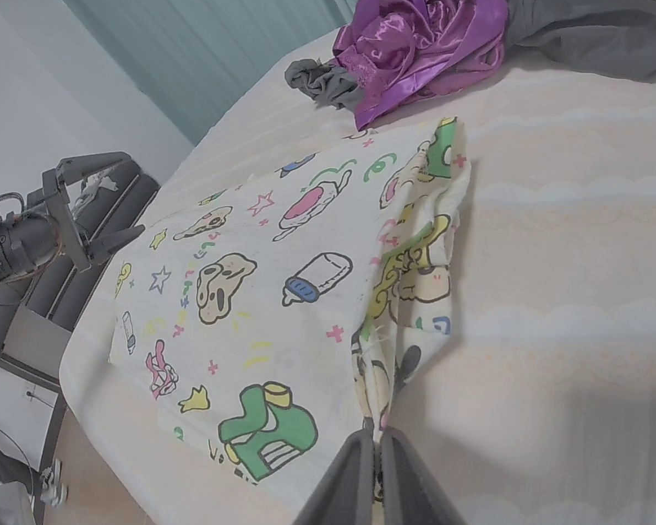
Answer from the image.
> Which one's further back, the point at (531, 383) or the point at (232, 241)?
The point at (232, 241) is more distant.
> What's the distance from my viewpoint to the point at (207, 373)?
It's roughly 13.5 centimetres from the lens.
> depth of the point at (190, 238)
About 20.8 centimetres.
> Give an estimate of the distance between the point at (232, 241) and the point at (323, 337).
9.9 centimetres
> Between the point at (573, 298) and the point at (531, 383), how far is it?
About 4.1 centimetres, straight-line.
> what is distance of the point at (573, 298) to the camera
About 9.1 centimetres from the camera.
> The point at (323, 337) or the point at (349, 209): which one is farther away from the camera?
The point at (349, 209) is the farther one.
